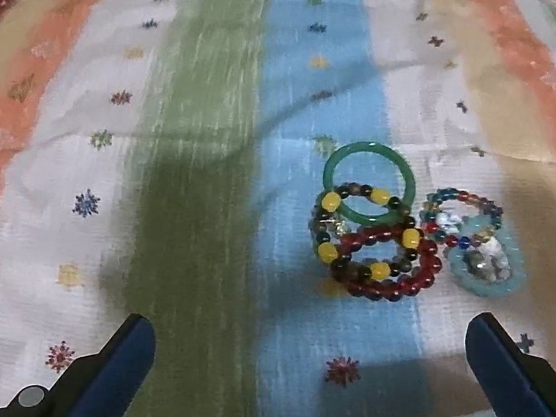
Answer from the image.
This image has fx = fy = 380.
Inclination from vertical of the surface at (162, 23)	90 deg
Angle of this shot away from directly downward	29 deg
